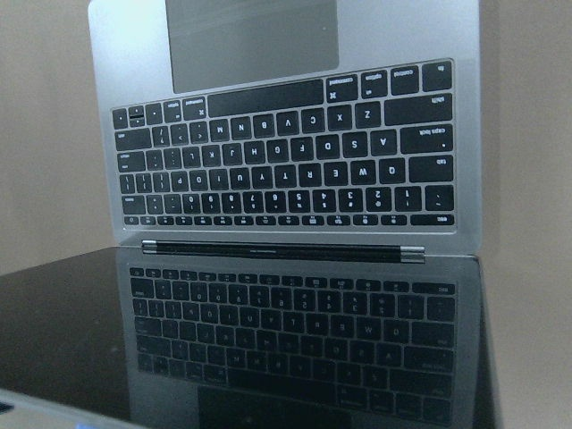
1. Estimate how far from the lens point (x=12, y=218) is. Roughly is fine.
446 millimeters
2. Estimate how far from the lens point (x=468, y=218) is. Roughly is fine.
256 millimeters
3. Estimate how far from the lens point (x=443, y=197) is. Roughly is fine.
259 millimeters
4. Estimate how far from the lens point (x=279, y=186) is. Roughly is fine.
302 millimeters
5. Estimate how far from the lens point (x=335, y=252) is. Roughly is fine.
294 millimeters
6. Estimate how far from the lens point (x=291, y=220) is. Roughly is fine.
303 millimeters
7. I'm wondering how far point (x=12, y=218) is from point (x=335, y=252). Roughly is fine.
365 millimeters
